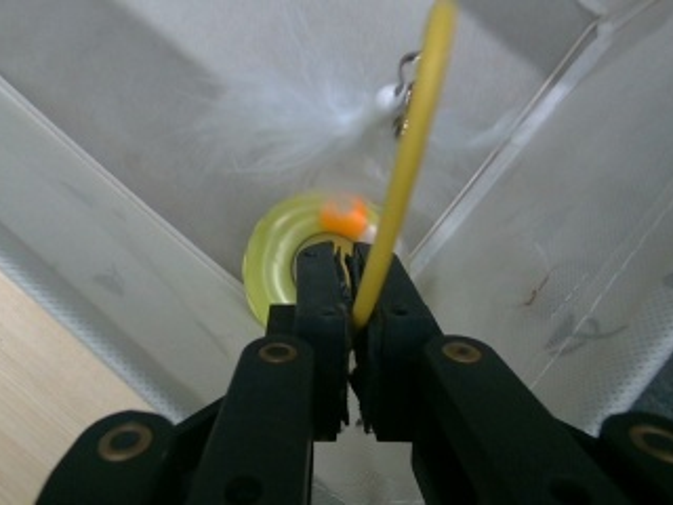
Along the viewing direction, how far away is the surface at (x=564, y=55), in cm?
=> 28.9 cm from the camera.
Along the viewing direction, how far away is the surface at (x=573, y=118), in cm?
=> 24.4 cm from the camera.
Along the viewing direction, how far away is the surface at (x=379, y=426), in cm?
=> 8.1 cm from the camera.
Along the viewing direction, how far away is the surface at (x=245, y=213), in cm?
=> 28.3 cm from the camera.
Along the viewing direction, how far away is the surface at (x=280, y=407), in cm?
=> 6.1 cm from the camera.
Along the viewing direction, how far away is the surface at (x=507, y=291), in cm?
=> 17.4 cm from the camera.
